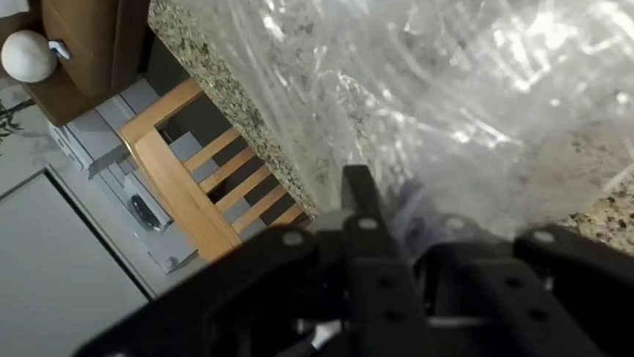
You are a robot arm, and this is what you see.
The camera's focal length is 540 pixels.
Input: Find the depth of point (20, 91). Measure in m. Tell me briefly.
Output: Close to 3.02 metres.
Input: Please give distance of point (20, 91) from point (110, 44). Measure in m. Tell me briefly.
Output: Best guess: 0.94 metres.
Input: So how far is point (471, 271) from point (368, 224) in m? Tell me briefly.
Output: Roughly 0.03 metres in a straight line.
